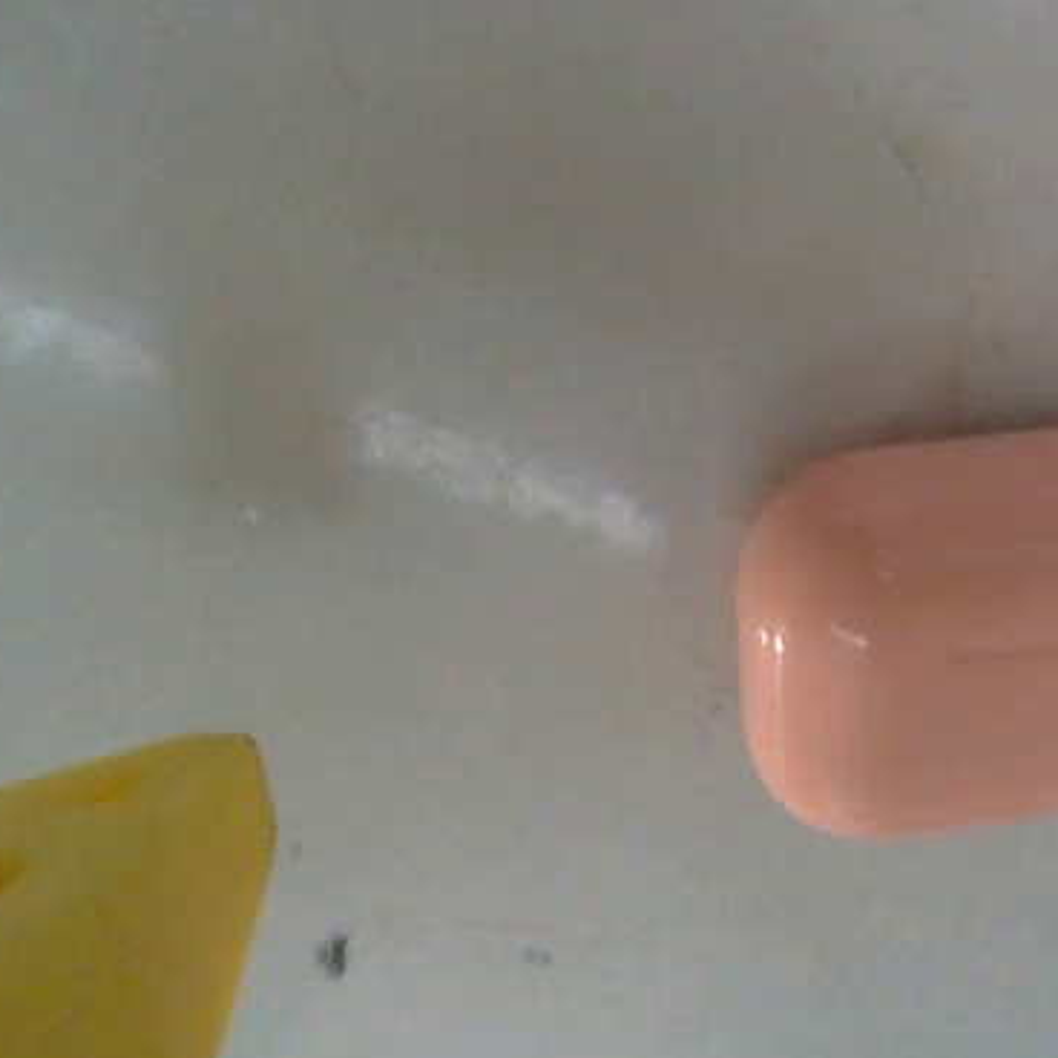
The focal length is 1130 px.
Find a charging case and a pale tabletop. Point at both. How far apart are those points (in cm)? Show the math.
Charging case: at (1030, 619), depth ~ 10.8 cm
Pale tabletop: at (349, 47), depth ~ 9.5 cm
Offset across the image ~ 8.0 cm
Depth offset = 10.8 - 9.5 = 1.3 cm
Total distance = sqrt(offset across the image**2 + depth offset**2) = sqrt(8.0**2 + 1.3**2) = 8.1 cm
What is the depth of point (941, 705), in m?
0.110
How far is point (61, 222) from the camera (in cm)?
9.8
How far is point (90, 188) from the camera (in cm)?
9.7
